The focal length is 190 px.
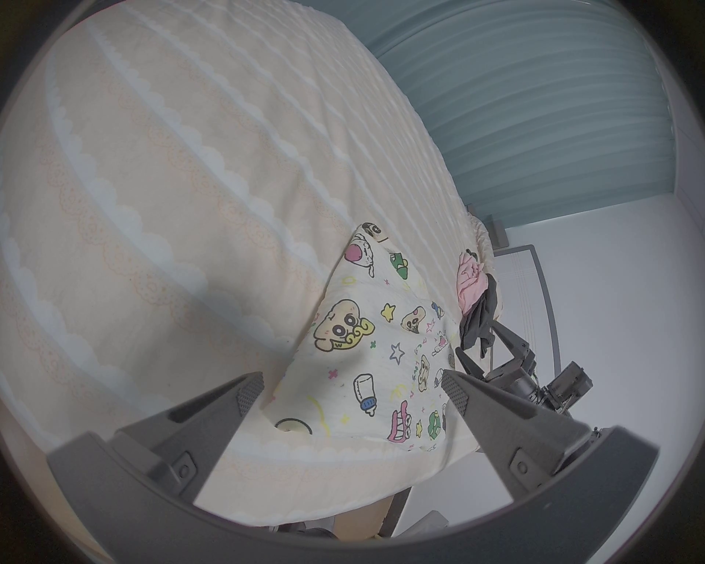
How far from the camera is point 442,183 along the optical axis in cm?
69.5

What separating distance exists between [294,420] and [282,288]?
0.093 m

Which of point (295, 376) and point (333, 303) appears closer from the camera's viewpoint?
point (295, 376)

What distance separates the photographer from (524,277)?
110.5 centimetres

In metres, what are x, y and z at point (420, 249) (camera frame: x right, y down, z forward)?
(0.135, -0.064, 0.360)

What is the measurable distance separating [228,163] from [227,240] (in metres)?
0.066

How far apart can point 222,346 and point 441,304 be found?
411mm

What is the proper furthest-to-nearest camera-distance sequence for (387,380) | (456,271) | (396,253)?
1. (456,271)
2. (396,253)
3. (387,380)

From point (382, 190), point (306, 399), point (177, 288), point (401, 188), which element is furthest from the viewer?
point (401, 188)

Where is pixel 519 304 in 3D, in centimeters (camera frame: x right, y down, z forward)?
(115.7, 15.5, 104.5)

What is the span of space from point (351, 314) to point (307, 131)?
0.213 metres

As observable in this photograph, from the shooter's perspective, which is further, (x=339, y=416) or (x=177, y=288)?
(x=339, y=416)

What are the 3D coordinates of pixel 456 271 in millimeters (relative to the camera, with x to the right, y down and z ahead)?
(336, -33, 565)

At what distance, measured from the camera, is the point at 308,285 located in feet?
0.528

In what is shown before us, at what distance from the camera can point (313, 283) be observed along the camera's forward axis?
16.5 cm

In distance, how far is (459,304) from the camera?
537 mm

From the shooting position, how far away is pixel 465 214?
3.318 ft

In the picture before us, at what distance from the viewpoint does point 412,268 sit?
0.257 metres

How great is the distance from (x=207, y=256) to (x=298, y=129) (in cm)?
17.6

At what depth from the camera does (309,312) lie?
0.514 feet

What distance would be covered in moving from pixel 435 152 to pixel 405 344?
3.315 feet

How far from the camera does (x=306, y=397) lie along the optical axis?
0.361ft
